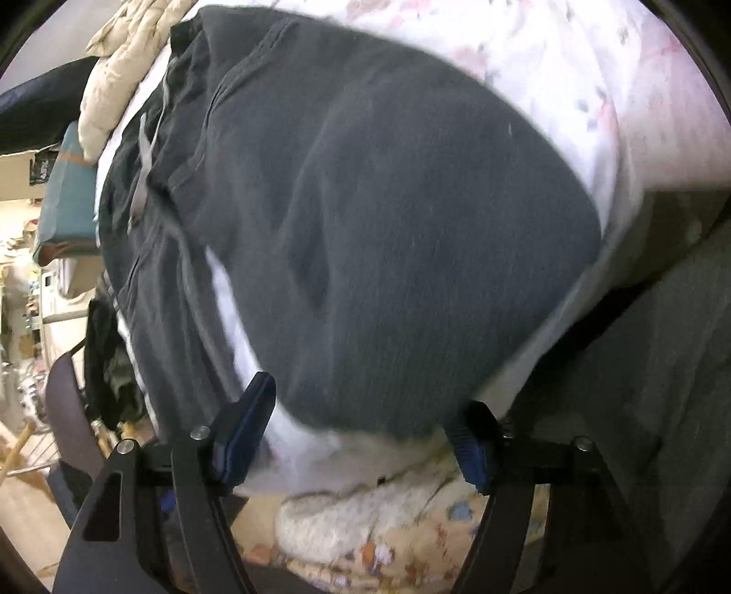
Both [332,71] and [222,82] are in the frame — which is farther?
[222,82]

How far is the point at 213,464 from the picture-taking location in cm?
6.5

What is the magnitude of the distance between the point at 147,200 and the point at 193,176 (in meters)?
0.14

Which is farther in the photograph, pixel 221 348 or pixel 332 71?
pixel 221 348

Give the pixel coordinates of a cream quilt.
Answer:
[123, 69]

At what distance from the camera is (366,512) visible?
0.24 metres

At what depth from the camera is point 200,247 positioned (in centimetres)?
22.7

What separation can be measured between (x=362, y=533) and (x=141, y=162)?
21.97 inches

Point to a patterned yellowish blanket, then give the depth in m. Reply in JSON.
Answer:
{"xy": [411, 543], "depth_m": 0.193}

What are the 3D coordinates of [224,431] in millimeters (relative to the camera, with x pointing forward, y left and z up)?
(75, 41, -40)

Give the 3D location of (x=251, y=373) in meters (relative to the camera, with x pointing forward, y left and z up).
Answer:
(0.213, 0.085, -0.056)

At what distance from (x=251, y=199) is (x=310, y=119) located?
7.0cm

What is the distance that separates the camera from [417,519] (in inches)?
8.08

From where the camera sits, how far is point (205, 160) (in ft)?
0.70

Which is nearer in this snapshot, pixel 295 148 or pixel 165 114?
pixel 295 148

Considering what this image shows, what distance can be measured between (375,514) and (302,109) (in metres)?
0.36

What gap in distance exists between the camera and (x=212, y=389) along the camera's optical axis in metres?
0.23

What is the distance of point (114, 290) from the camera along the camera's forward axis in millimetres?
340

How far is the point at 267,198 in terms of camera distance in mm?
174
